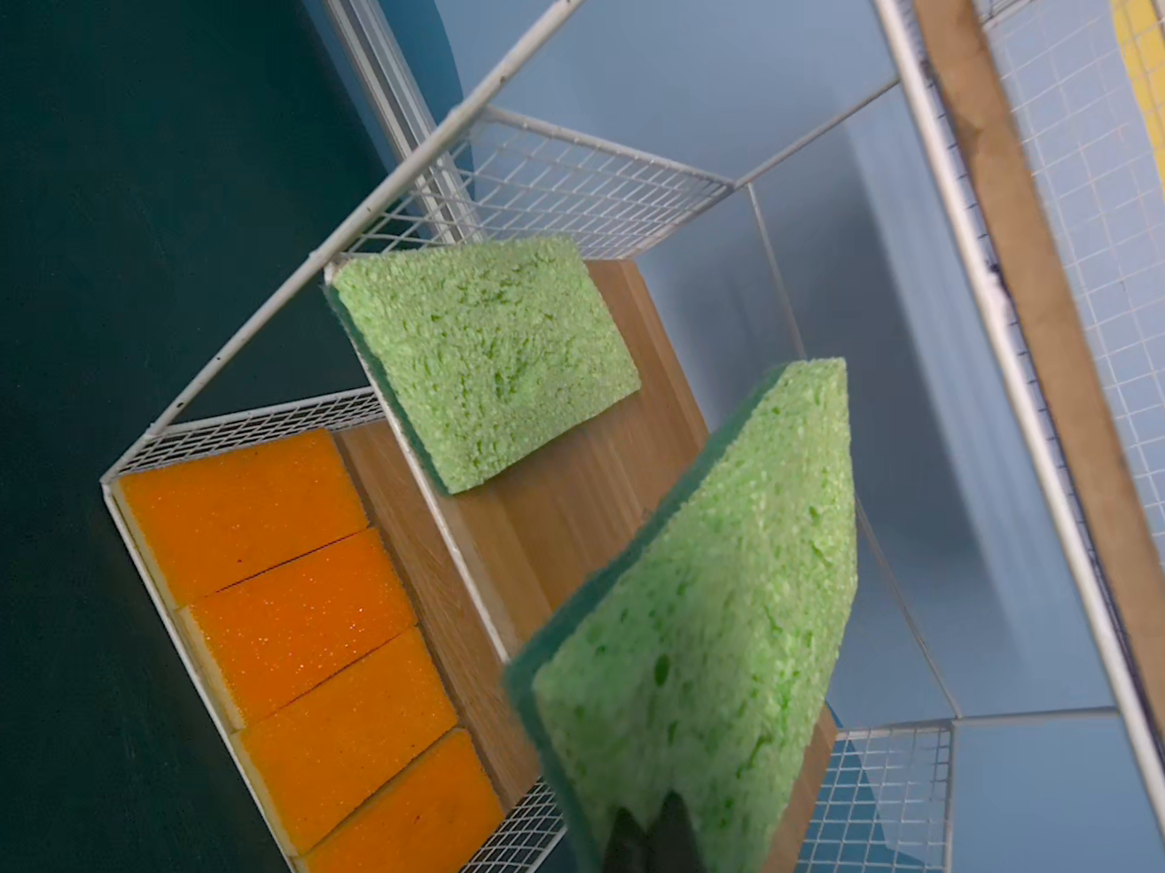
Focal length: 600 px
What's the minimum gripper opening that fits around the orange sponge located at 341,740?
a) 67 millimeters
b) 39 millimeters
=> a
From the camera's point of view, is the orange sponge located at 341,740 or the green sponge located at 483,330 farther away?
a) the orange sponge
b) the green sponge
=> a
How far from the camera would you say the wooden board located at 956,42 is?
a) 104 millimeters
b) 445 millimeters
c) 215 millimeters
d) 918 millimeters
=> a
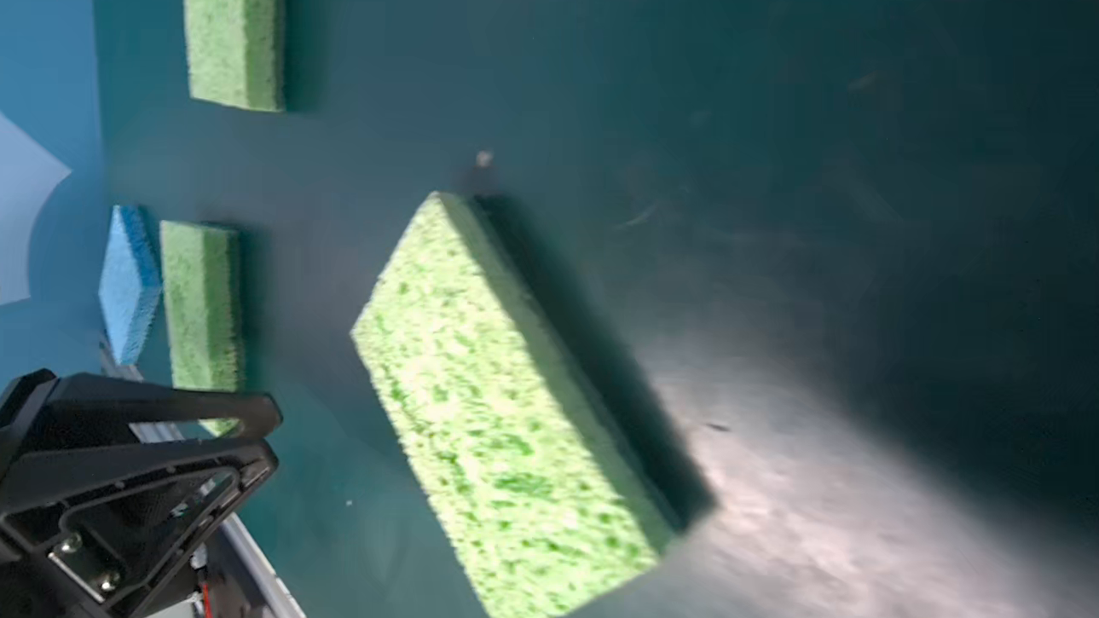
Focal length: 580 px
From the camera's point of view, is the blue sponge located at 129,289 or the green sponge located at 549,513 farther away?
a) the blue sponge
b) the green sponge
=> a
